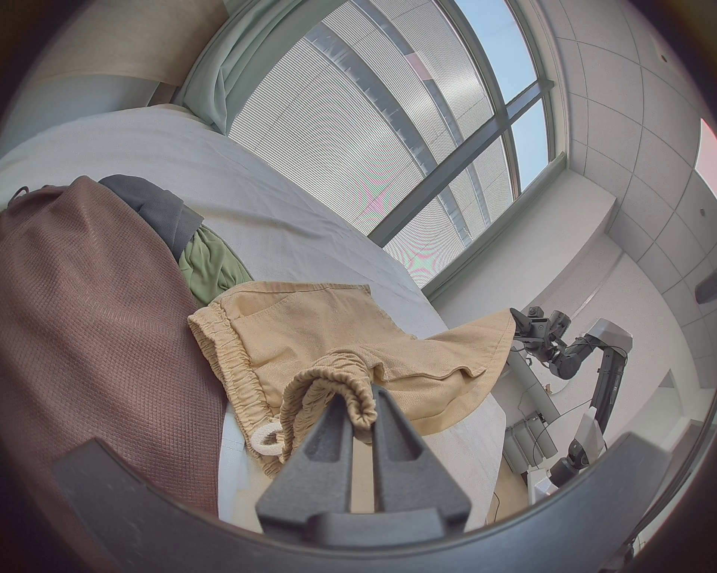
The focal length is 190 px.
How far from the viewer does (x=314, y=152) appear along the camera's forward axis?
964mm

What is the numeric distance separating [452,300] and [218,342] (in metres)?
2.329

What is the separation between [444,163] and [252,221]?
1571mm

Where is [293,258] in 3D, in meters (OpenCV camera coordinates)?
(-0.136, -0.060, 0.393)

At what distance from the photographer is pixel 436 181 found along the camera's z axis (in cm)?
134.1

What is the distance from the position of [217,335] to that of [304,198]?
2.871 feet

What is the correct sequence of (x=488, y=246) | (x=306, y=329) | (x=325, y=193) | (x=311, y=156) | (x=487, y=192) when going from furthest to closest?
(x=488, y=246) > (x=487, y=192) > (x=325, y=193) > (x=311, y=156) > (x=306, y=329)

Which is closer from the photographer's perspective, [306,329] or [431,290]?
[306,329]

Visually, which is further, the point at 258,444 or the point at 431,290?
the point at 431,290

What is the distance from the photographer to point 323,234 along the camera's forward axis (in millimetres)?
652

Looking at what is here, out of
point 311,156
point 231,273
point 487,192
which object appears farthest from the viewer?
point 487,192

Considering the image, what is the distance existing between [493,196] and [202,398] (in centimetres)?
249.7

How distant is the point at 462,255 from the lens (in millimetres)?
2057

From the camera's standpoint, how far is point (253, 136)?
0.764 m

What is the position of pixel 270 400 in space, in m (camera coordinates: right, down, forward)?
(-0.076, 0.099, 0.145)

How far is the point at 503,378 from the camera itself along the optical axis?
6.542 ft

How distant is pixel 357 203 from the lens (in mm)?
1340

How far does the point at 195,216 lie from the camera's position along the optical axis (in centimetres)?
19.9

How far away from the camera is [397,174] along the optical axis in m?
1.282

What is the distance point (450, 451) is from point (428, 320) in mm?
685

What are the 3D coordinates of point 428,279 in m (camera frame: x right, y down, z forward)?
(0.835, -0.088, 2.210)

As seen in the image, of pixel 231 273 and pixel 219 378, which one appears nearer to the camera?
pixel 219 378

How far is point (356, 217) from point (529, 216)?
205.7 centimetres
